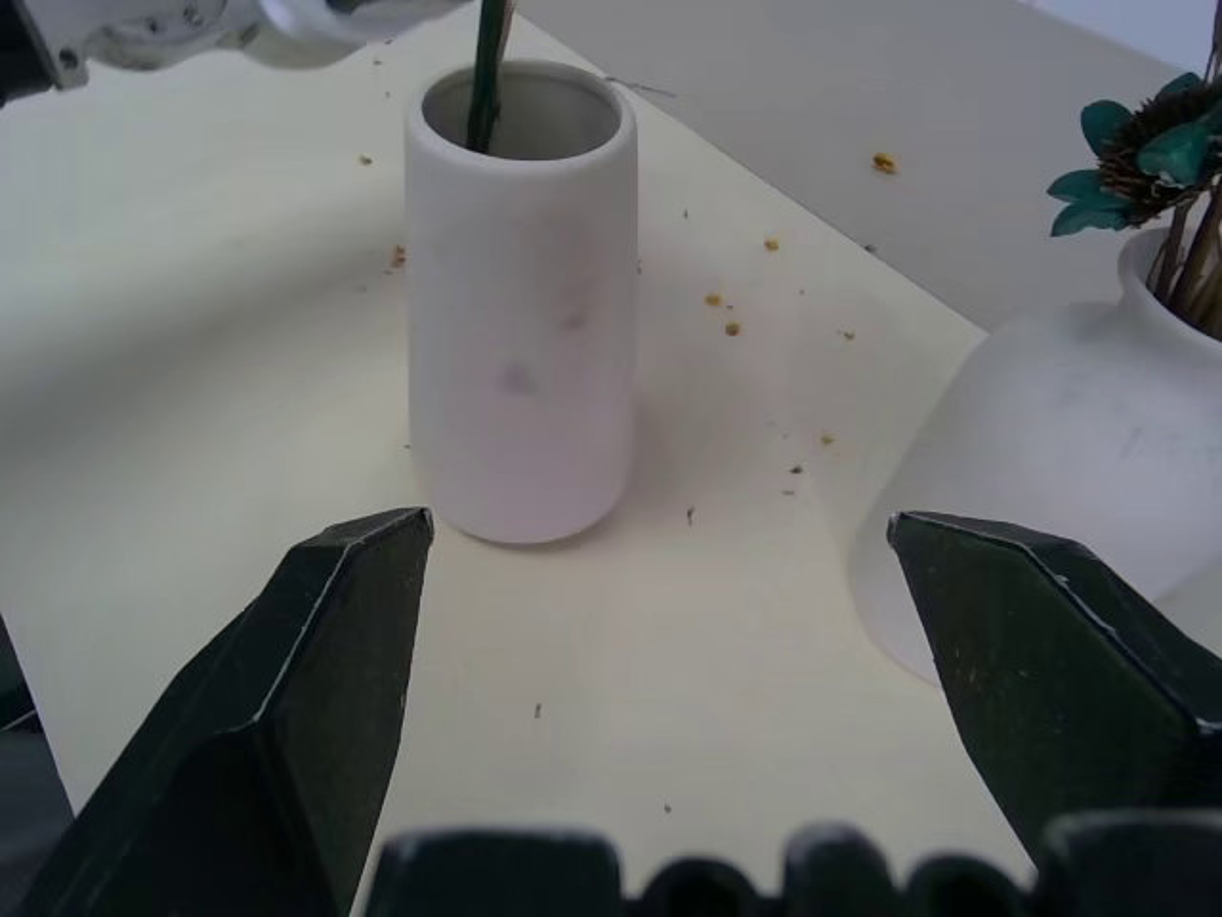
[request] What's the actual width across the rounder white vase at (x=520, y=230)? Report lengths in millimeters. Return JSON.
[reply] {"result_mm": 62}
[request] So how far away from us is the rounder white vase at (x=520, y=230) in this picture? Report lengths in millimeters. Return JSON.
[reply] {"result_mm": 175}
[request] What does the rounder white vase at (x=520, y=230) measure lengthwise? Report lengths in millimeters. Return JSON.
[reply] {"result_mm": 142}
